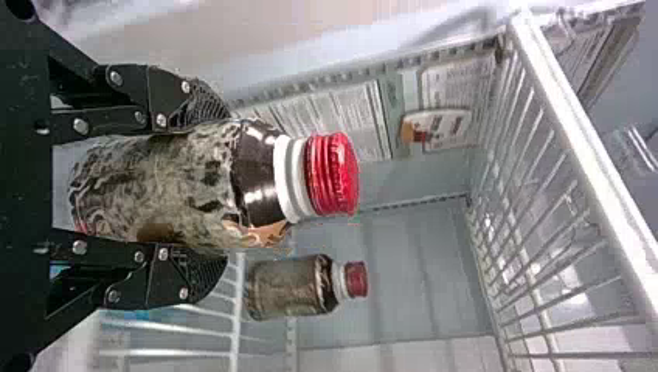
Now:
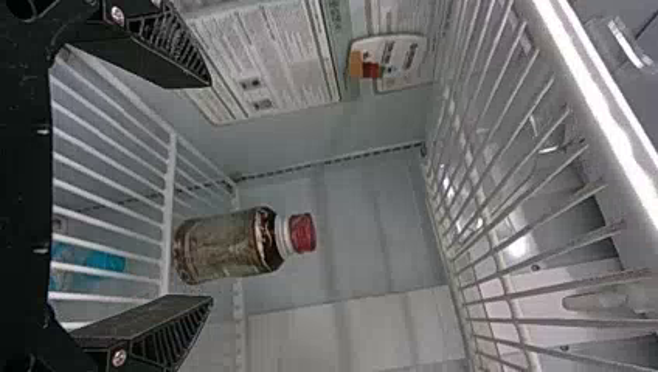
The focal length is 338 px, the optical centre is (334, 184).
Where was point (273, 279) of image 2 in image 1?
[325, 318]
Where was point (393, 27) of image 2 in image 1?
[441, 103]
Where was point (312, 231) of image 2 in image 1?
[365, 278]
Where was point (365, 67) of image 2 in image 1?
[416, 133]
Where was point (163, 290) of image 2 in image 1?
[236, 326]
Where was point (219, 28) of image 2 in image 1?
[295, 109]
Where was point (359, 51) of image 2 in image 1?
[410, 122]
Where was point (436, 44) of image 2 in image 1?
[481, 115]
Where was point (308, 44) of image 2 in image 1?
[366, 117]
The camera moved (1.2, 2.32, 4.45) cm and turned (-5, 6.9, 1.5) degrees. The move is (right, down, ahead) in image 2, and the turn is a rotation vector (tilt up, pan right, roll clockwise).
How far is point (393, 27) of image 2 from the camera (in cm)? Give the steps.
Match in image 1: (441, 103)
Lens distortion: small
With the camera's turn undone = (441, 103) rotated by (5, -6.9, -1.5) degrees = (397, 72)
Shift in y = 72 - 27 = 45 px
Pixels from centre = 72 - 184 = -112 px
Depth = (focal length · move down - pixels from centre · move ahead) / shift = (338 · 2.32 - (-112) · 4.45) / 45 = (784.16 - (-498.4)) / 45 = 1282.56 / 45 = 28.5 cm
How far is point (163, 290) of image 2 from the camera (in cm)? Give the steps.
Match in image 1: (236, 326)
Lens distortion: small
With the camera's turn undone = (236, 326) rotated by (5, -6.9, -1.5) degrees = (198, 301)
Shift in x = 198 - 163 = 35 px
Pixels from centre = 198 - 334 = -136 px
Depth = (focal length · move right - pixels from centre · move ahead) / shift = (338 · 1.2 - (-136) · 4.45) / 35 = (405.6 - (-605.2)) / 35 = 1010.8 / 35 = 28.9 cm
